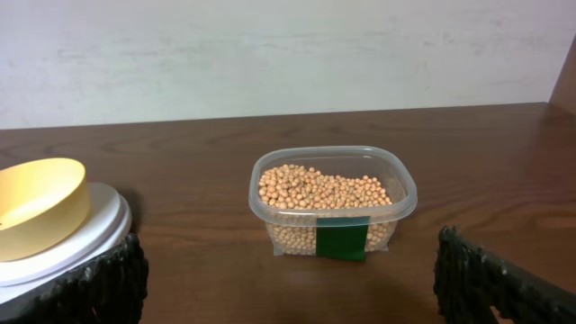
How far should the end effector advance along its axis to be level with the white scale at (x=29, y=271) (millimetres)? 123
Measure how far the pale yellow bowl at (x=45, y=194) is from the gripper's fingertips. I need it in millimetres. 350
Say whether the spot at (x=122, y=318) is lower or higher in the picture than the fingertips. lower
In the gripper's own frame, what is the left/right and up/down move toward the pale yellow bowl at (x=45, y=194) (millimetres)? 268 to the left; 97 down
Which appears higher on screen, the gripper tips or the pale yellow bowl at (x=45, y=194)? the pale yellow bowl at (x=45, y=194)
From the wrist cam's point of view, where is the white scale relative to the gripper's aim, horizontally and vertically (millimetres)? 232 to the left; 129 down
